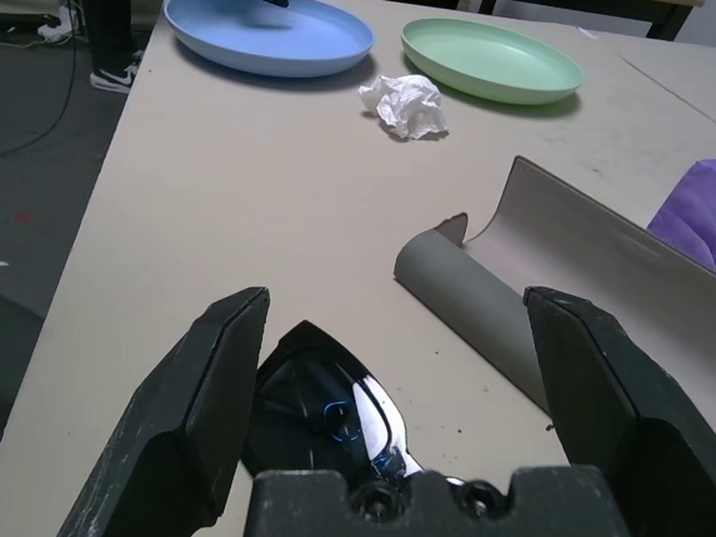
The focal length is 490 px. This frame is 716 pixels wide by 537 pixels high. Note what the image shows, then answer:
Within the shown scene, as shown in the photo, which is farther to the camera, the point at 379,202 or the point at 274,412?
the point at 379,202

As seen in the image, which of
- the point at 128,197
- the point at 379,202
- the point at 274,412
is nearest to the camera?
the point at 274,412

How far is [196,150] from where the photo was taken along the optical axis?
0.307m

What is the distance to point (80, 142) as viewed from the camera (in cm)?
142.6

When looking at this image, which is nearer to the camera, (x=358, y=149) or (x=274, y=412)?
(x=274, y=412)

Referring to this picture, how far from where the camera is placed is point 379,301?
0.241m

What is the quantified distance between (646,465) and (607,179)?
1.176 feet

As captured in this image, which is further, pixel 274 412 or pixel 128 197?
pixel 128 197

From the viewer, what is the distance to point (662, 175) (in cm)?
41.5

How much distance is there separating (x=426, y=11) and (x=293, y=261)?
21.65 inches

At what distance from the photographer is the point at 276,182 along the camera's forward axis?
297 mm

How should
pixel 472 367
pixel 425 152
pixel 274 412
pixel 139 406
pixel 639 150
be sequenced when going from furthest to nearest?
pixel 639 150
pixel 425 152
pixel 472 367
pixel 274 412
pixel 139 406

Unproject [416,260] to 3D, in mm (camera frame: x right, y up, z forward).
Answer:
(29, 4, 241)

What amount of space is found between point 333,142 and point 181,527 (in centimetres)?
29.8

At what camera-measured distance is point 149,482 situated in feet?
0.239

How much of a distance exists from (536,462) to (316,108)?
11.71 inches

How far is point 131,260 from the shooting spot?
0.227 metres

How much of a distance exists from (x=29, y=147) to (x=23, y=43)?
771 millimetres

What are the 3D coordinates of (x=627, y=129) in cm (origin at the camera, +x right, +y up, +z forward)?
(26.2, 13.5, 47.9)

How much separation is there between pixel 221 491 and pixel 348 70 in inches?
16.88

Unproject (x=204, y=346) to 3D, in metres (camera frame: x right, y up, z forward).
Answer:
(-0.030, -0.015, 0.094)

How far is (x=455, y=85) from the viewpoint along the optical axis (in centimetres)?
44.9

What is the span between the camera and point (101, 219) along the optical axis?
24.3 cm
